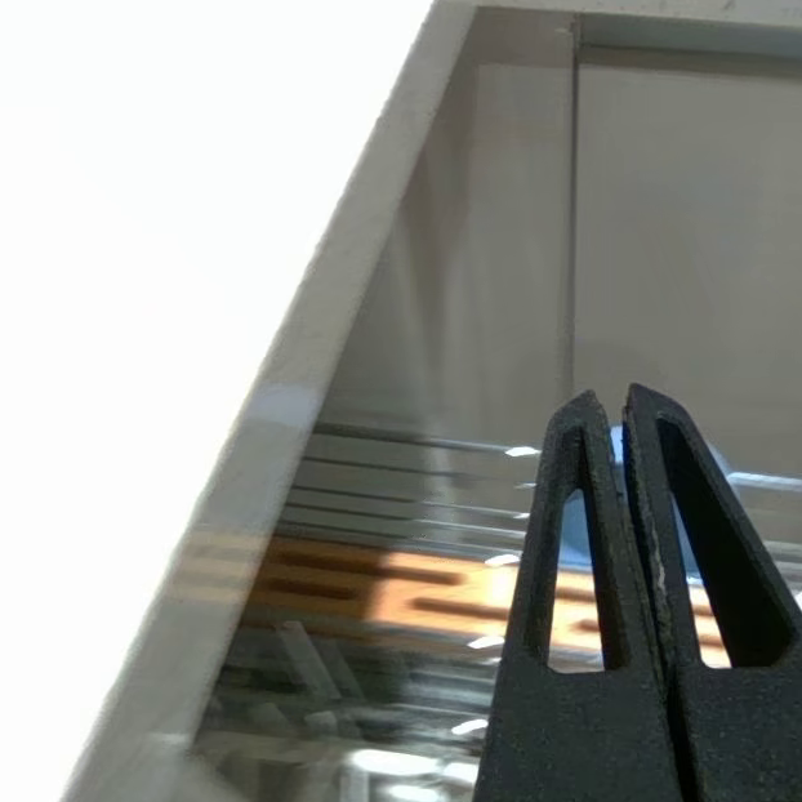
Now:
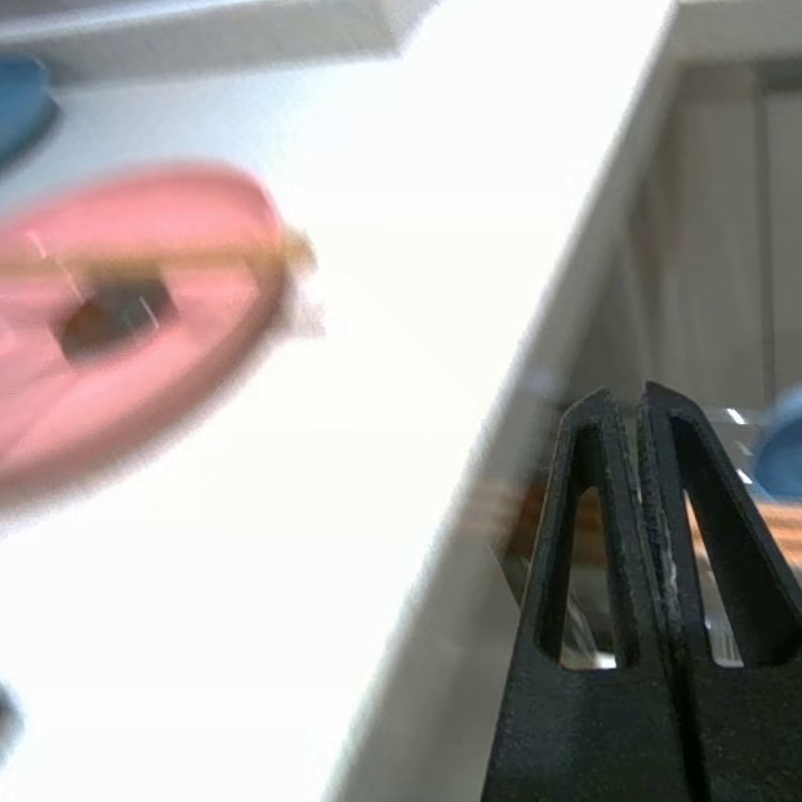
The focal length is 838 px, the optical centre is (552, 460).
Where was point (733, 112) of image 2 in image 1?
[541, 79]
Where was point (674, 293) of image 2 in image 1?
[459, 293]
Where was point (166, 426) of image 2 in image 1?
out of view
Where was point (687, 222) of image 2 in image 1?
[477, 209]
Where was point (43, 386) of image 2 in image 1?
out of view
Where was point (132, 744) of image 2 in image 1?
out of view
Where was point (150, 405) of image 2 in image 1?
out of view
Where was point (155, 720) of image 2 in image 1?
out of view
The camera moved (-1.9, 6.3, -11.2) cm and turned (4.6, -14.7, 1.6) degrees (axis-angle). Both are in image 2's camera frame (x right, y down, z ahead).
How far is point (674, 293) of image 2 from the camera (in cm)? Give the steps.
In image 1: (459, 293)
Lens distortion: small
Without the rotation = (459, 293) rotated by (-4.6, 14.7, -1.6) degrees = (671, 361)
Shift in y = 361 - 293 = 68 px
Pixels from centre = 361 - 460 = -99 px
Depth = (focal length × move down - pixels from centre × move ahead) / shift = (838 × 6.3 - (-99) × (-11.2)) / 68 = (5279.4 - 1108.8) / 68 = 4170.6 / 68 = 61.3 cm
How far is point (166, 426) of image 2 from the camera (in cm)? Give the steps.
In image 1: out of view, so can't triangulate
Estimated depth ≈ 29.0 cm
